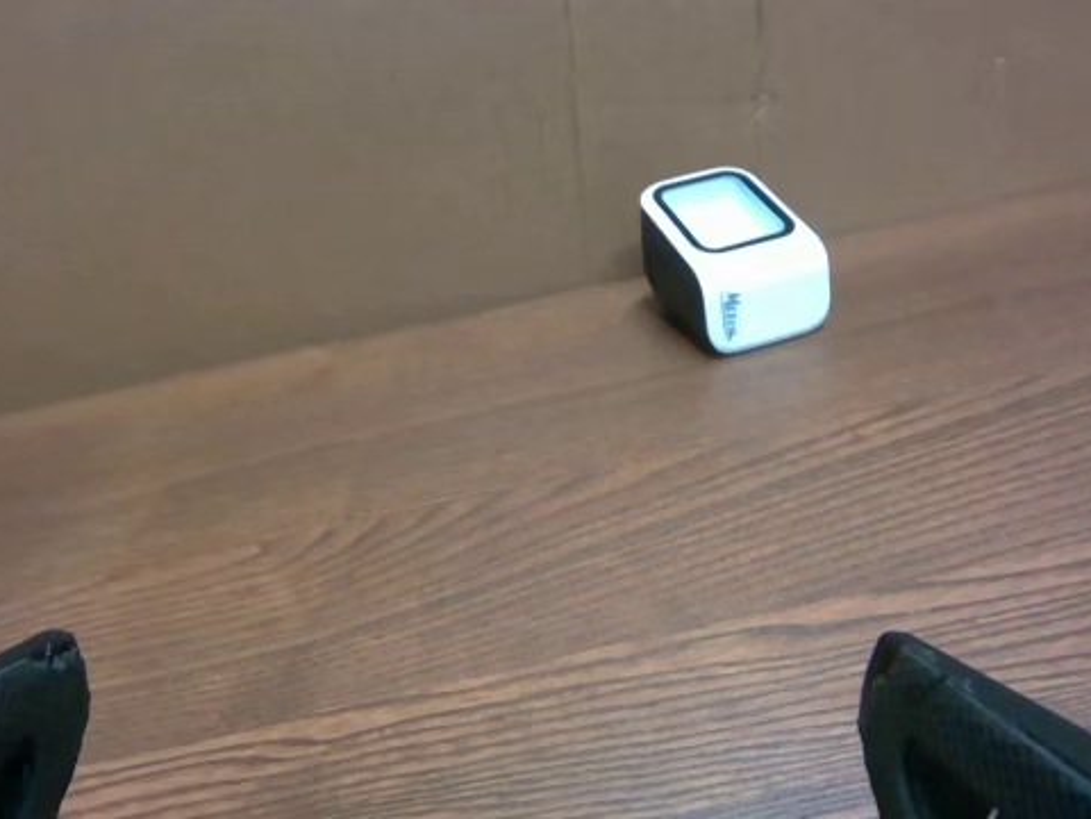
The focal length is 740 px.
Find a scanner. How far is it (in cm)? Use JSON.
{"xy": [733, 262], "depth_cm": 46.3}
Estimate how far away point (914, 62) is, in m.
0.572
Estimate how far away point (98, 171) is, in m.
0.553
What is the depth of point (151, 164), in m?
0.554
